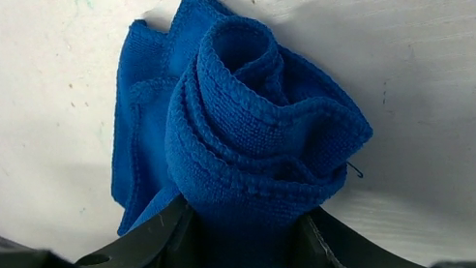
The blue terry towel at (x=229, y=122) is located 2.0 inches from the end effector's fingertips.
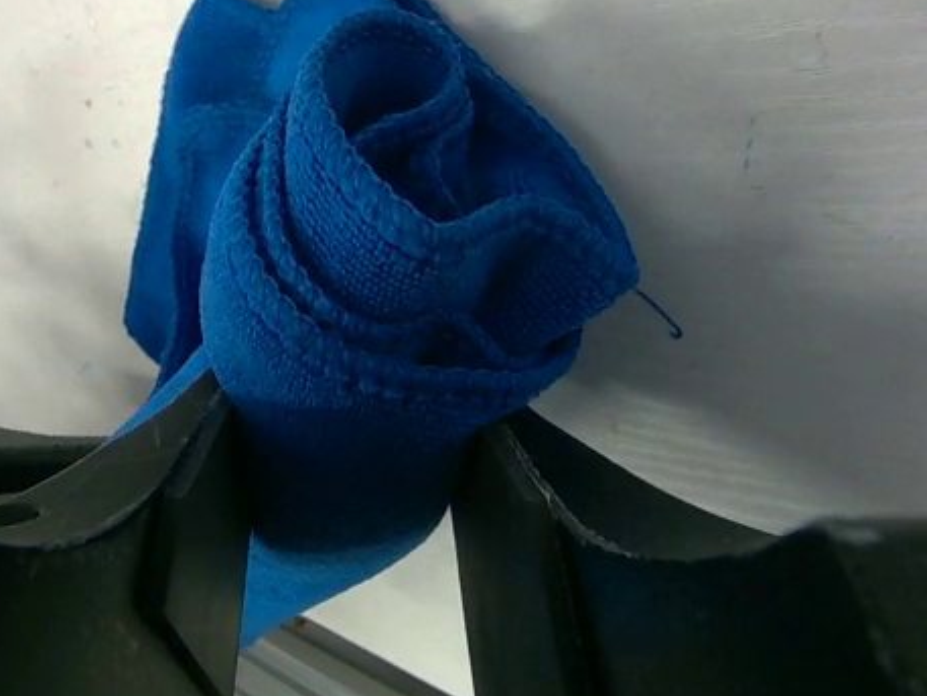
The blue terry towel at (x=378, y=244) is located 2.0 inches from the end effector's fingertips.
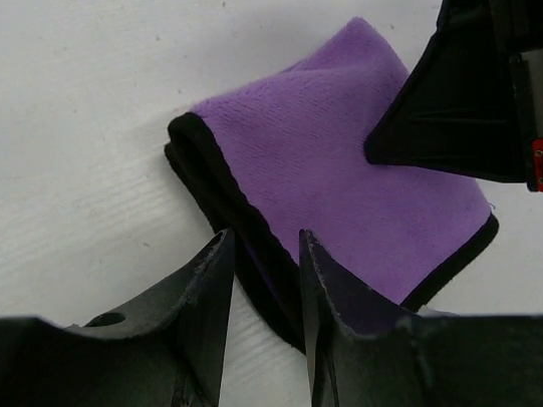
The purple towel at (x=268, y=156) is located 1.7 inches from the end effector's fingertips.
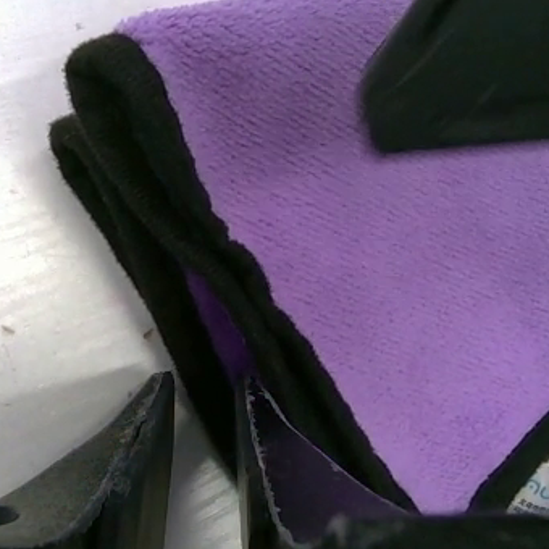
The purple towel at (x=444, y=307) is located 2.5 inches from the end effector's fingertips.
